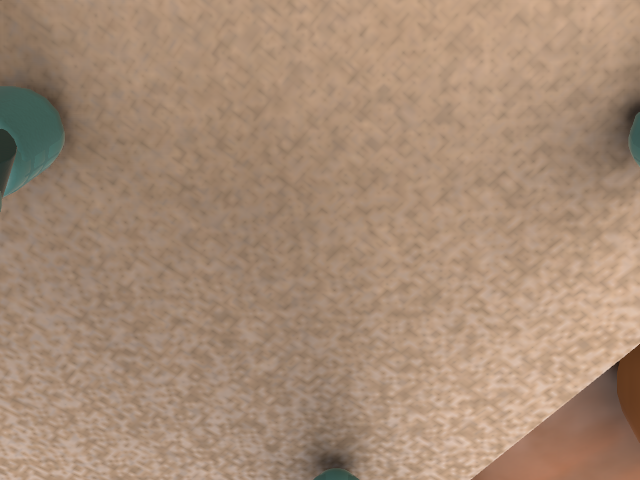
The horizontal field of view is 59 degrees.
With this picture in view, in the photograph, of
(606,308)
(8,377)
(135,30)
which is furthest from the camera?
(8,377)

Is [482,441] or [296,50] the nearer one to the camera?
[296,50]

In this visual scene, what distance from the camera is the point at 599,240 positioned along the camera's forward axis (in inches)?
5.47

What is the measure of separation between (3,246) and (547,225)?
138 mm

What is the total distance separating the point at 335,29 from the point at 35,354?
0.127m

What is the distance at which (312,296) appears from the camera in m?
0.151

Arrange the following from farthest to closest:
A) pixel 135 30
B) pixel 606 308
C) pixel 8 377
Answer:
pixel 8 377, pixel 606 308, pixel 135 30

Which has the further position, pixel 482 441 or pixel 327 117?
pixel 482 441

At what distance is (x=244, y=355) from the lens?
16.3cm

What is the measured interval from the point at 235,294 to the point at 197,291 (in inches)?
0.41

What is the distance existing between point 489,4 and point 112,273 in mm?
112

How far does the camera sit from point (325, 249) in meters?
0.143

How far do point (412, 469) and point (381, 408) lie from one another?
0.031 metres

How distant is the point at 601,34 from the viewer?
11.4 cm

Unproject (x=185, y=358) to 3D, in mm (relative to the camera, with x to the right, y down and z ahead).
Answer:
(-40, 35, 165)

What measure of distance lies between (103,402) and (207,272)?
0.063 metres

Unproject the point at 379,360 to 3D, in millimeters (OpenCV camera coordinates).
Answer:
(17, 35, 162)

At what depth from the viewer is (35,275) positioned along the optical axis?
0.495ft

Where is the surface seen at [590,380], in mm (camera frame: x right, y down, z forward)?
(79, 41, 164)

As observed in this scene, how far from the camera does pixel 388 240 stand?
14.1 cm

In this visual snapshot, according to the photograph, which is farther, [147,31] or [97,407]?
[97,407]

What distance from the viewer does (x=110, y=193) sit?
0.137 m

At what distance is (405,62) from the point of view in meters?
0.118
